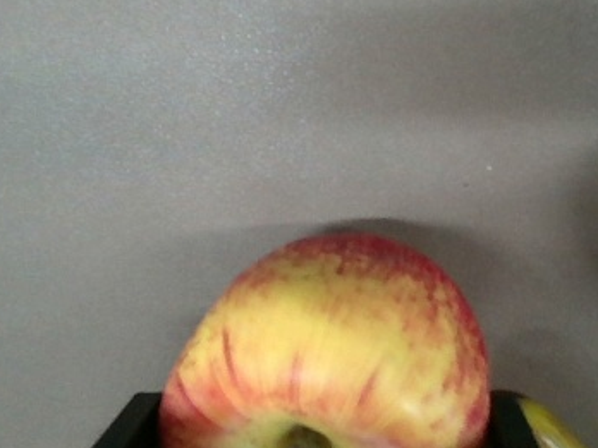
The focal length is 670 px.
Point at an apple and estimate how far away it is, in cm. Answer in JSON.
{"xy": [323, 412], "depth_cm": 12.3}
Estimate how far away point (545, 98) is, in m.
0.17
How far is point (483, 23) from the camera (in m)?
0.17
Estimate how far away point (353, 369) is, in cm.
12.3
